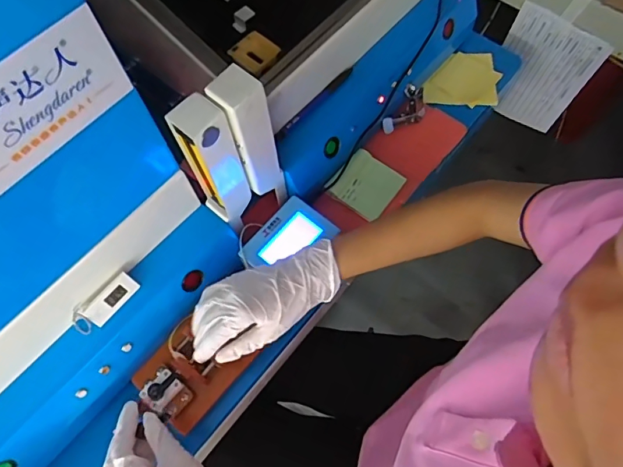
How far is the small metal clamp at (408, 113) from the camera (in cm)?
62.1
